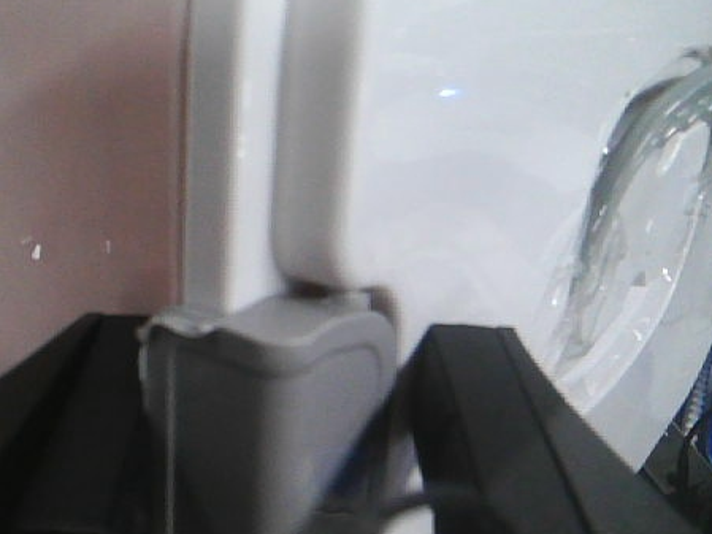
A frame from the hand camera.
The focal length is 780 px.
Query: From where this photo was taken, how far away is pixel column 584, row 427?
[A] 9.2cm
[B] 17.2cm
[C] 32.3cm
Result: [A] 9.2cm
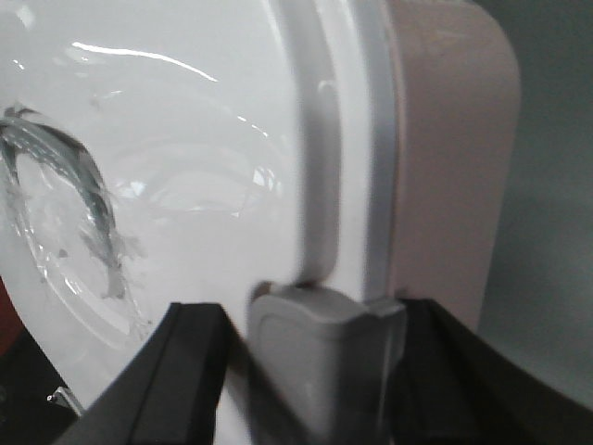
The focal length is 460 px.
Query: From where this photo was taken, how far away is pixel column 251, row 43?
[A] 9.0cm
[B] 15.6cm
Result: [A] 9.0cm
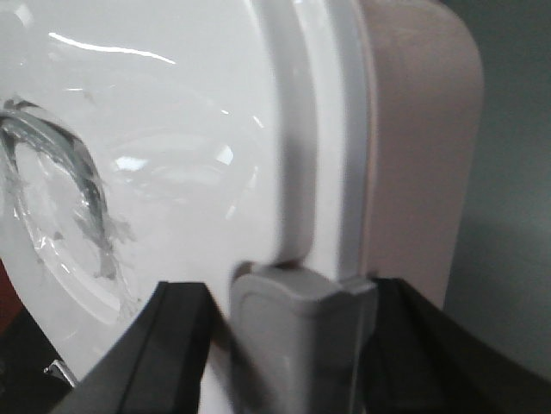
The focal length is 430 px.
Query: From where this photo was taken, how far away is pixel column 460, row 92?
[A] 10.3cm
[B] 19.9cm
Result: [A] 10.3cm
